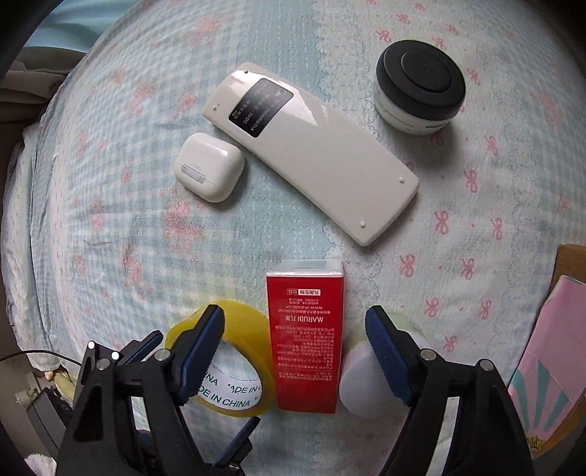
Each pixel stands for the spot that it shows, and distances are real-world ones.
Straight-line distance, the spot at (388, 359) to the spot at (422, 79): 5.0 inches.
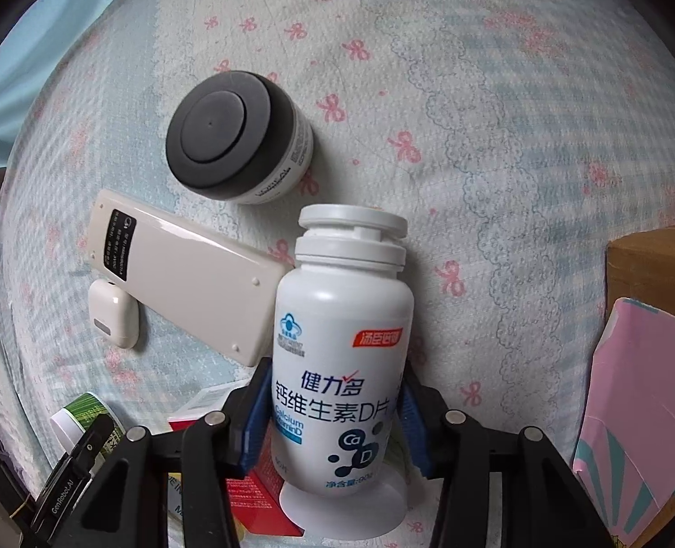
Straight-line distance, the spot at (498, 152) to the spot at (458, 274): 2.1 inches.
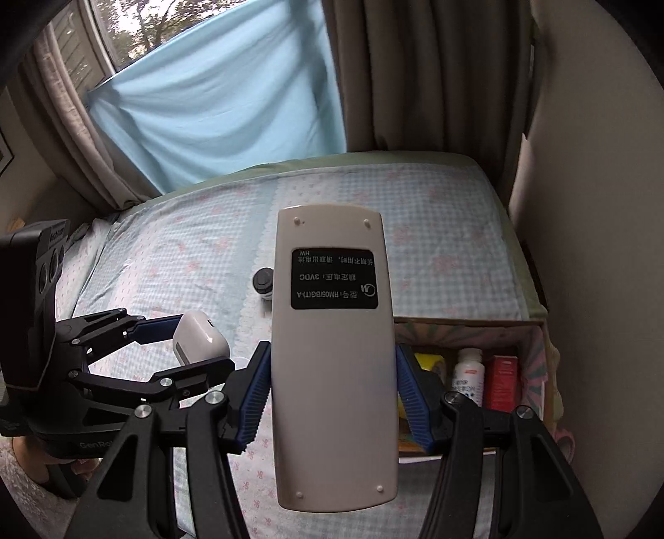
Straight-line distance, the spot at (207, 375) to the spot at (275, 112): 35.0 inches.
